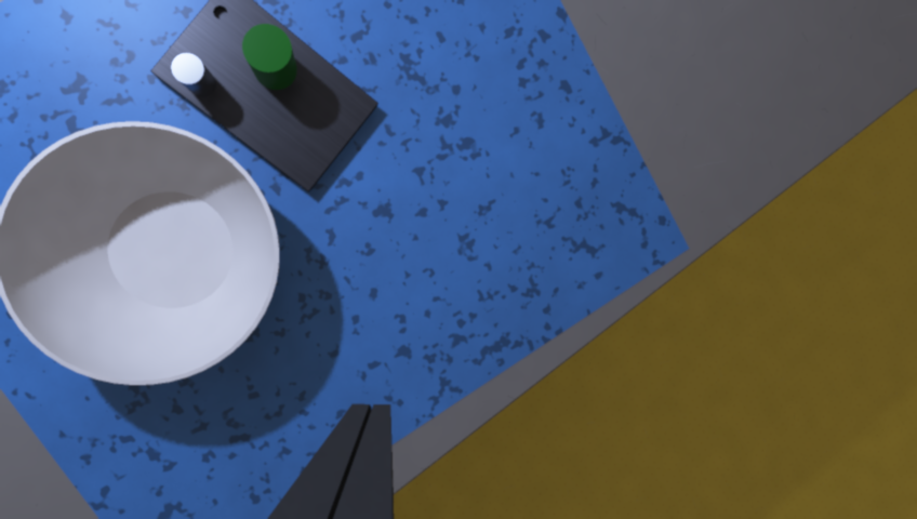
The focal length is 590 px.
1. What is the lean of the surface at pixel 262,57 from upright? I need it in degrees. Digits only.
90
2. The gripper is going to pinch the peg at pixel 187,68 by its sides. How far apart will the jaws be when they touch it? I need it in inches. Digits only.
0.7
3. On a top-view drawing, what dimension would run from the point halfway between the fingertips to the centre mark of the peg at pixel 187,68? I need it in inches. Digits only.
6.3
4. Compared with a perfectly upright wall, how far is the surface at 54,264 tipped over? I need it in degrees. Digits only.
35
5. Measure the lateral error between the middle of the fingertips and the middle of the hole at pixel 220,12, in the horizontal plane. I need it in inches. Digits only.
7.7
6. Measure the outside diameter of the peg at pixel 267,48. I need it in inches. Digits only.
1.1
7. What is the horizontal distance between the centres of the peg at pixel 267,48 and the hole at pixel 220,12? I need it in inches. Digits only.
1.9
